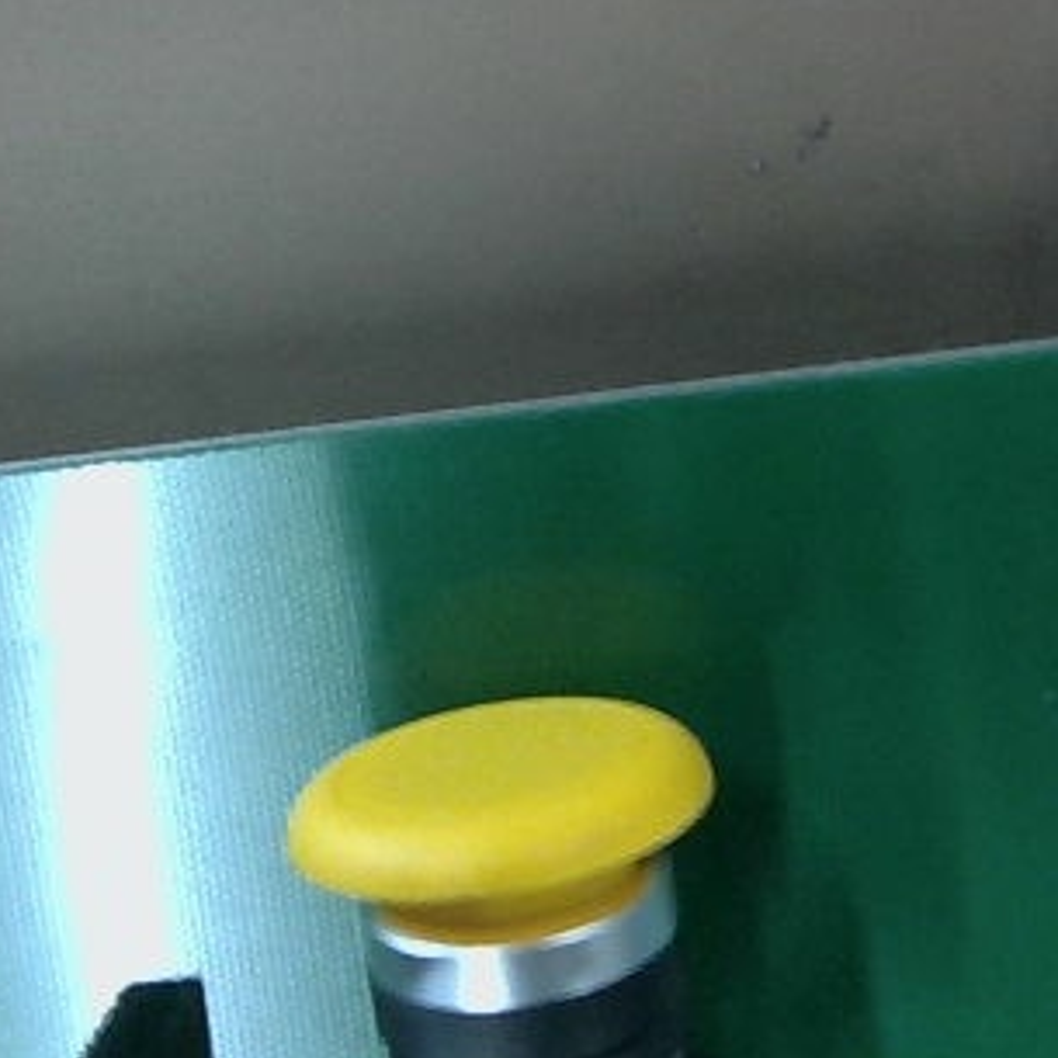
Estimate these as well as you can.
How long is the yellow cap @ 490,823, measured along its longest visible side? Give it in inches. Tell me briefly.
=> Judging from the image, the yellow cap @ 490,823 is about 1.6 in long.
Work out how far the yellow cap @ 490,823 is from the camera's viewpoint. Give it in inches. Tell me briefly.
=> The yellow cap @ 490,823 has a depth from the camera of 5.6 in.
